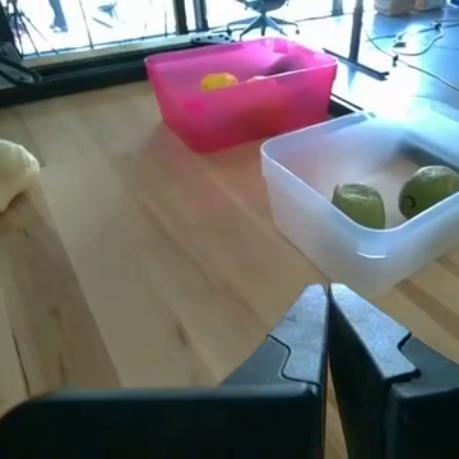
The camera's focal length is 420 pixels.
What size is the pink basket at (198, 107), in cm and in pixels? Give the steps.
Real span ≈ 19.0 cm
Edge pixels: (160, 107), (334, 77)
Span in pixels = sqrt((334 - 160)^2 + (107 - 77)^2) = 177 px
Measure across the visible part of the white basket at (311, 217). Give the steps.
Real span ≈ 13.5 cm
Edge pixels: (359, 112), (448, 250)
Span in pixels = sqrt((448 - 359)^2 + (250 - 112)^2) = 164 px
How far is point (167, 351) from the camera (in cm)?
24.2
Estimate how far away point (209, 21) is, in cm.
343.5
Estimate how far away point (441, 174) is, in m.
0.318
